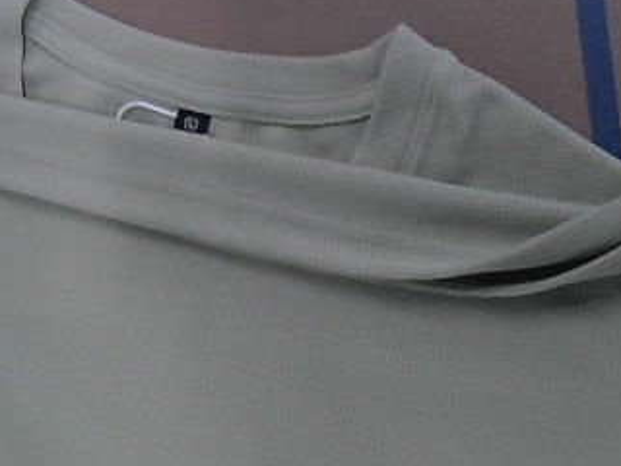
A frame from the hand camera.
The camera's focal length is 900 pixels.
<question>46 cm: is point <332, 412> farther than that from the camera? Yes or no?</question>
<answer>No</answer>
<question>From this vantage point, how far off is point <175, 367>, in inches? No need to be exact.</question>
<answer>14 in</answer>
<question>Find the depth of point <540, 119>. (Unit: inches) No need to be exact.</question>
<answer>13 in</answer>
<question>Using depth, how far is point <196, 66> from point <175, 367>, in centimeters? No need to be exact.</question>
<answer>12 cm</answer>
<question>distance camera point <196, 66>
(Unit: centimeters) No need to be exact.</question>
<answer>37 cm</answer>
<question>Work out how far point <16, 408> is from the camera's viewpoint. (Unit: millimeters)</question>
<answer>384 mm</answer>
